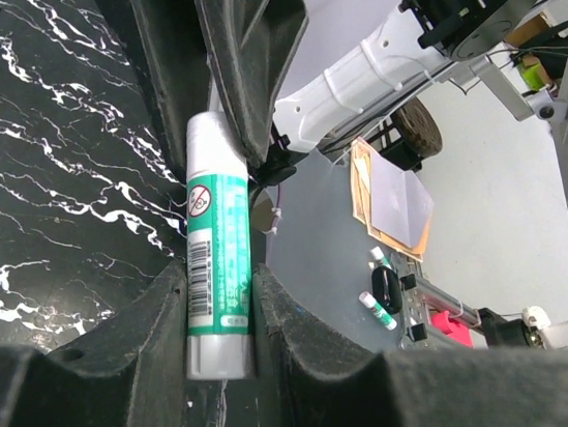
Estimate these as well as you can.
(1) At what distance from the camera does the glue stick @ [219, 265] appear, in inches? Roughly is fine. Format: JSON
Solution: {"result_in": 5}
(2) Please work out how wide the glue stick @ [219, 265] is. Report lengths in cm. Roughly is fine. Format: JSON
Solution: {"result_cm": 2}
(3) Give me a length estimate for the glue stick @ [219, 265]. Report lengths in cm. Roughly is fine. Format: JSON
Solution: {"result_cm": 8}
